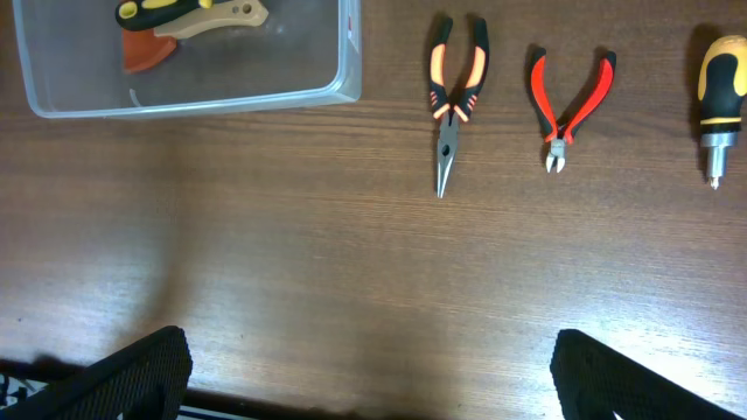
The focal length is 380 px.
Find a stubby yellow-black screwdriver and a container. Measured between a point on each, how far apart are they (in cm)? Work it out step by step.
Stubby yellow-black screwdriver: at (721, 85), depth ≈ 29.9 cm
Container: at (286, 63), depth ≈ 40.3 cm
Difference in the image plane ≈ 37.3 cm
Depth difference = 40.3 − 29.9 = 10.4 cm
Straight-line distance = √(difference in the image plane² + depth difference²) = √(37.3² + 10.4²) = 38.7 cm
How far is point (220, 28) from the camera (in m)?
0.42
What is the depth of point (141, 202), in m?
0.46
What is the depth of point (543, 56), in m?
0.34
